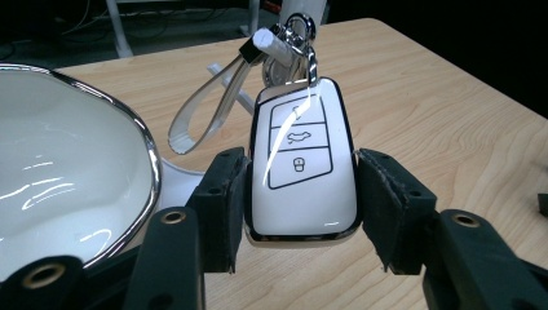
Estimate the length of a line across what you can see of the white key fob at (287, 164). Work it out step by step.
True span ≈ 3.6 cm
Opposite edges: (249, 168), (354, 158)
Apparent span = √((354 − 249)² + (168 − 158)²) = 105 px
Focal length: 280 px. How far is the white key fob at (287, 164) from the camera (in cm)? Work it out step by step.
Depth = focal length × true span ÷ apparent span = 280 × 3.6 ÷ 105 = 9.6 cm
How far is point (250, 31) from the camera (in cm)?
175.6
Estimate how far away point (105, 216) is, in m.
0.20
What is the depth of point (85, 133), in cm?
18.1
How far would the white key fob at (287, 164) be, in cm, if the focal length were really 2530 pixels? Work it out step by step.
Depth = focal length × true span ÷ apparent span = 2530 × 3.6 ÷ 105 = 86.7 cm
